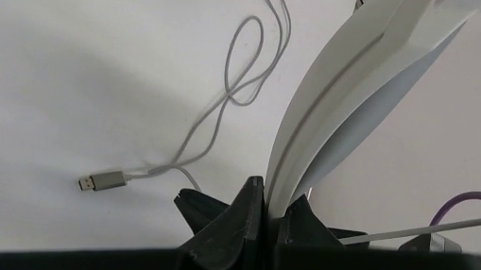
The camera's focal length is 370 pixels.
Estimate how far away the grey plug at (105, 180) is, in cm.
38.6
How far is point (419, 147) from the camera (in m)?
0.86
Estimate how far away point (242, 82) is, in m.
0.59
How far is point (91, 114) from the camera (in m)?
0.38
